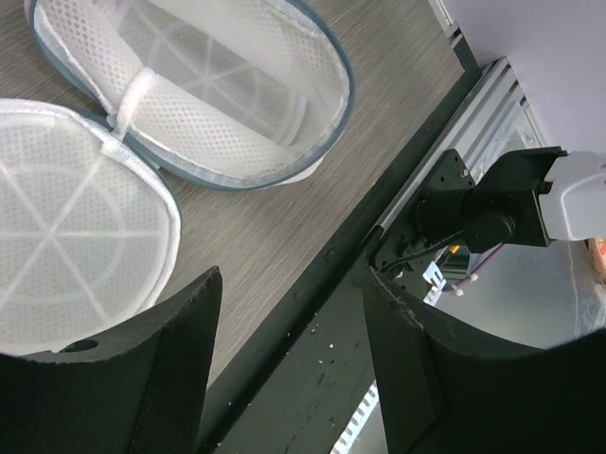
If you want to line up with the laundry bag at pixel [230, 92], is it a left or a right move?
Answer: I'm going with left.
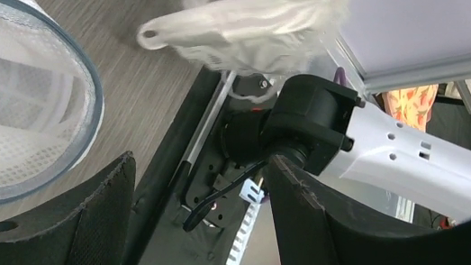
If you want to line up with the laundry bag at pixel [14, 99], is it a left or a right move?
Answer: I'm going with left.
